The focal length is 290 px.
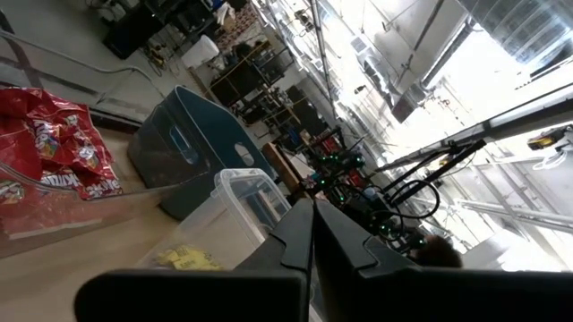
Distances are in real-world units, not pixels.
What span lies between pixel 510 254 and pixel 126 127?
5.190m

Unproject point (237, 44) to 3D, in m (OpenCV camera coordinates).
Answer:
(-0.897, -2.112, 5.118)

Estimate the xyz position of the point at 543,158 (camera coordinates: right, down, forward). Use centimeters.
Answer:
(283.0, -5.1, 317.3)

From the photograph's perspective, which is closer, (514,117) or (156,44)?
(514,117)

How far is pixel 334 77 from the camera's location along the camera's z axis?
17.036 feet

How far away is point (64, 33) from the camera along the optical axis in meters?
2.312

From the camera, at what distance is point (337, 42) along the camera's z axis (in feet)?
16.614

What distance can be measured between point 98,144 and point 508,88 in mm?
3364

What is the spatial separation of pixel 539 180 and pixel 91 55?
503.7cm

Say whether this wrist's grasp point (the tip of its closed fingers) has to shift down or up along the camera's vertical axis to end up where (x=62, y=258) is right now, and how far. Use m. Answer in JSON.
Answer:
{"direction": "down", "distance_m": 0.064}

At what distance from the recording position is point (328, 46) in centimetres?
510.8

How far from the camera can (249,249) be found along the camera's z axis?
0.245 metres

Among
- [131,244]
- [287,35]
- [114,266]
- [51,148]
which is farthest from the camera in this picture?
[287,35]

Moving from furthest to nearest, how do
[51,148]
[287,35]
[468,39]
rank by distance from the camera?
[287,35], [468,39], [51,148]

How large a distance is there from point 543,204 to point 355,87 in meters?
3.176

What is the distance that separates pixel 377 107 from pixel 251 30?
103.10 inches

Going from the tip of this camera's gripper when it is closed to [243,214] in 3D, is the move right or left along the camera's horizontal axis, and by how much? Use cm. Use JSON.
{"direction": "left", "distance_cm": 4.9}

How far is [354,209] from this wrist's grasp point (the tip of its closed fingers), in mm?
488

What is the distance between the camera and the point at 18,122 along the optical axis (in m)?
0.245

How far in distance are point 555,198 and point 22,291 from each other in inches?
185.35

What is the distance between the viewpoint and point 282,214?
0.420m

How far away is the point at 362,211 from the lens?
0.578m

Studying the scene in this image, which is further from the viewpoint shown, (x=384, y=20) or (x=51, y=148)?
(x=384, y=20)

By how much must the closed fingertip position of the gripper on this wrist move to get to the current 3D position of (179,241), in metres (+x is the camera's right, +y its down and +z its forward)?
(-0.111, 0.053, 0.159)

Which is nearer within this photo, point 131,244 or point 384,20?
point 131,244

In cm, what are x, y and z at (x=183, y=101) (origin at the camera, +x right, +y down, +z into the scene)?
(-17.1, -10.1, 47.4)

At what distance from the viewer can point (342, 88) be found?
5.220 metres
